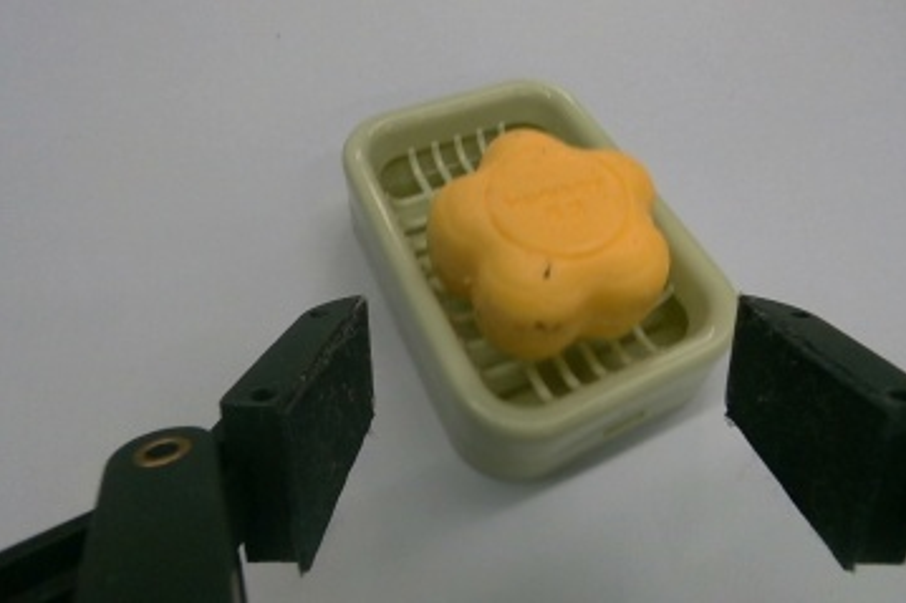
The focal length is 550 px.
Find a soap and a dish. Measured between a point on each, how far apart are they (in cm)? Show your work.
Soap: pixel (546, 240), depth ~ 13.3 cm
Dish: pixel (392, 140), depth ~ 18.3 cm
Offset in the image plane ~ 6.1 cm
Depth offset = 18.3 - 13.3 = 5.0 cm
Distance = sqrt(offset in the image plane**2 + depth offset**2) = sqrt(6.1**2 + 5.0**2) = 7.9 cm
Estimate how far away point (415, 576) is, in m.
0.14
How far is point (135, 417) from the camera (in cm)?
15.4
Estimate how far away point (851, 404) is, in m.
0.07
